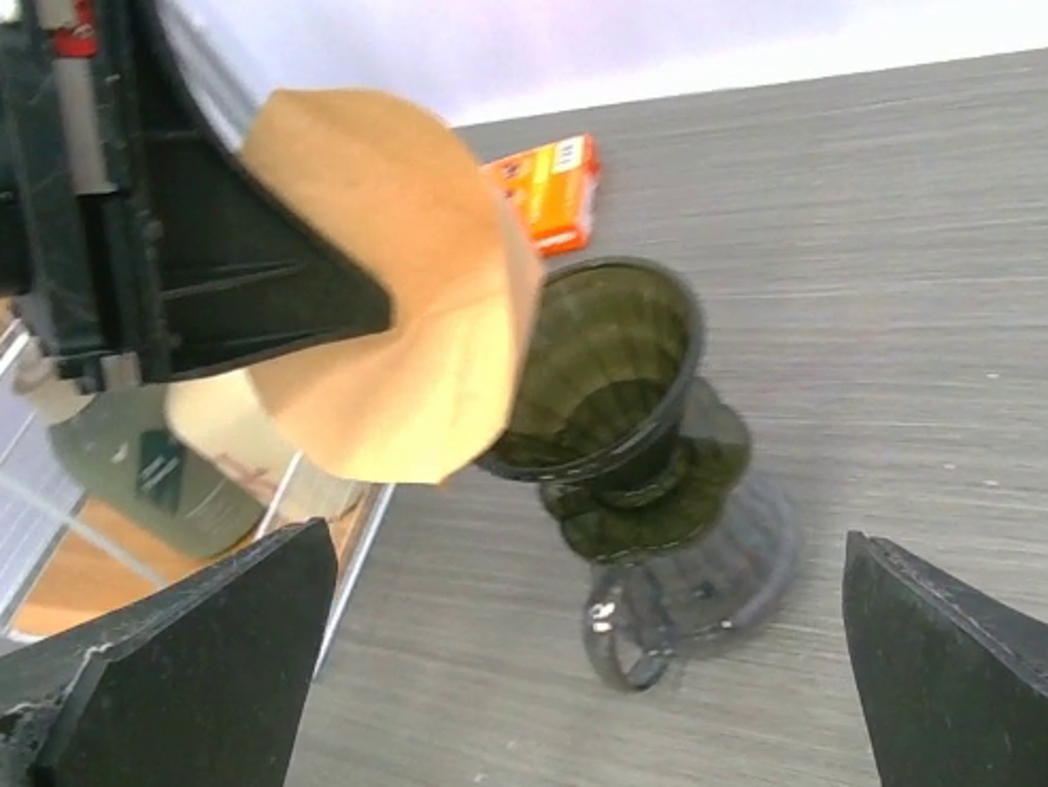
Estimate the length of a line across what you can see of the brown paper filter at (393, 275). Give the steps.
Physical size ~ 10.7 cm
Edges: (388, 95), (400, 482)
Size in the image = sqrt((400 - 388)**2 + (482 - 95)**2) = 387 px
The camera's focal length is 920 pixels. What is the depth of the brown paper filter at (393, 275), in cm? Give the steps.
Distance = focal length * physical size / size in the image = 920 * 10.7 / 387 = 25.4 cm
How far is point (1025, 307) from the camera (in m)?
0.49
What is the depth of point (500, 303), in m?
0.26
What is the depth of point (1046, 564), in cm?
40.6
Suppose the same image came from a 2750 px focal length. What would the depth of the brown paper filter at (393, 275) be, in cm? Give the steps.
Distance = focal length * physical size / size in the image = 2750 * 10.7 / 387 = 76.0 cm
